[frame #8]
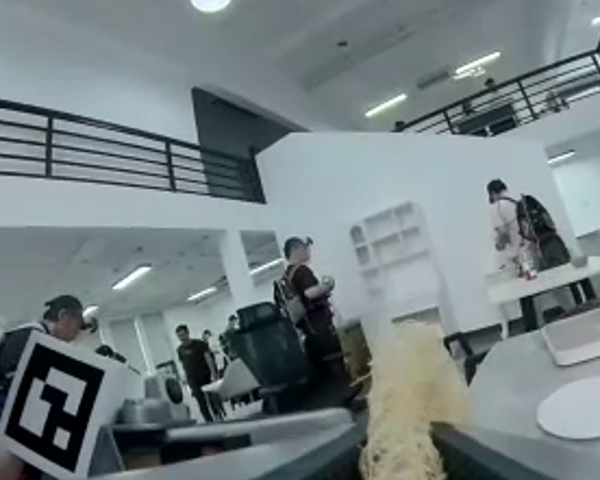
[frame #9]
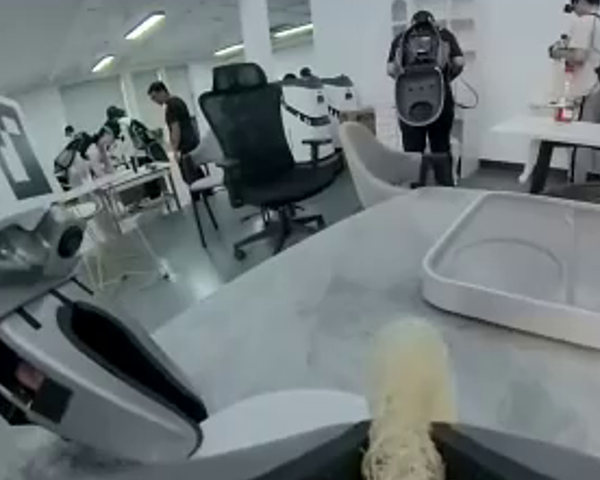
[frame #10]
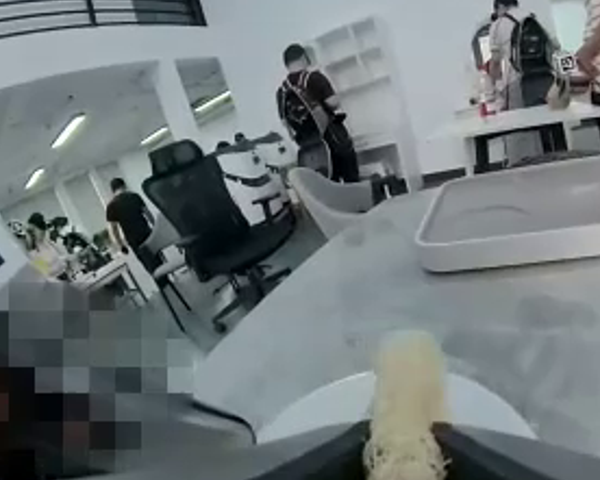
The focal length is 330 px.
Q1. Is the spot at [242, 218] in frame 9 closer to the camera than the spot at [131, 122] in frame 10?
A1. Yes

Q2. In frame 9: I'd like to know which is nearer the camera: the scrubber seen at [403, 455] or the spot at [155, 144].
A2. The scrubber seen at [403, 455]

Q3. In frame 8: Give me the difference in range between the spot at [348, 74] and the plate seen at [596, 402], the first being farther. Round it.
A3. Around 6.1 m

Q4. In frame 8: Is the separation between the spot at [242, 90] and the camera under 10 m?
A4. Yes

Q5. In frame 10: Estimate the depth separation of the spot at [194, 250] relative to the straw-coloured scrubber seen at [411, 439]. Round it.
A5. Around 1.8 m

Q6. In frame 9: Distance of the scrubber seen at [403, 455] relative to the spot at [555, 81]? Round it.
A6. Around 3.4 m

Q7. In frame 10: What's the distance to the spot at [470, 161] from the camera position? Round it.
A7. Around 3.0 m

